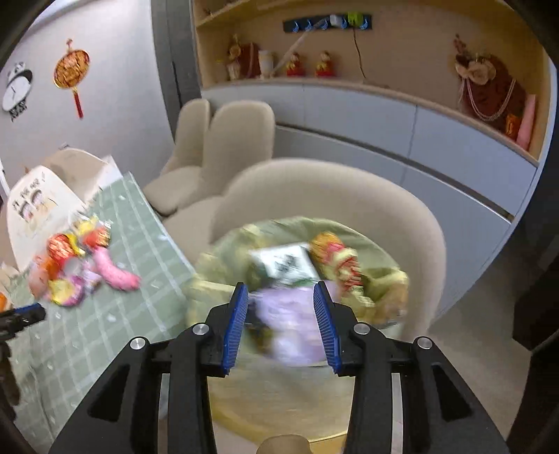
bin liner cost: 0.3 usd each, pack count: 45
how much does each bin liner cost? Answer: each bin liner costs 0.3 usd.
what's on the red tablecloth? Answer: the tablecloth is green, not red; it has colorful items on it.
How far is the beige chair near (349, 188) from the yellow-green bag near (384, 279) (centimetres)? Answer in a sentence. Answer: The real-world distance between the beige chair near (349, 188) and the yellow-green bag near (384, 279) is approximately 12.6 cm.
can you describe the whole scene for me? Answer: a black gripper with blue-tipped fingers is in front of a see-through yellowish bag holding wrappers and other bits. behind it are beige chairs along a table with a green checked cloth and some colorful items on it. there's a grey-blue cabinet with a shelf of decorations at the back.
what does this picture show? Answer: a robot gripper facing a translucent bag of what looks like trash, next to a table and some beige chairs.
